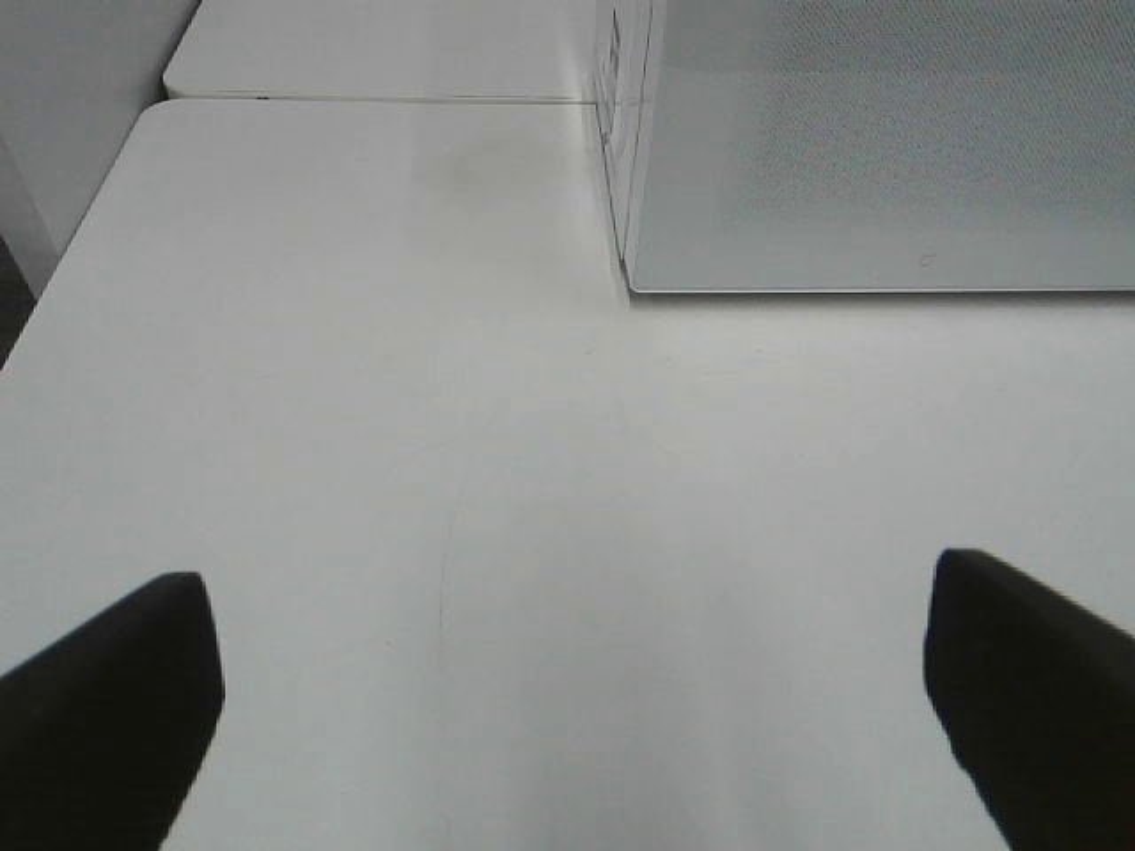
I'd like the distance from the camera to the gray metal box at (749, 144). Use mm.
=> The gray metal box at (749, 144) sits about 461 millimetres away.
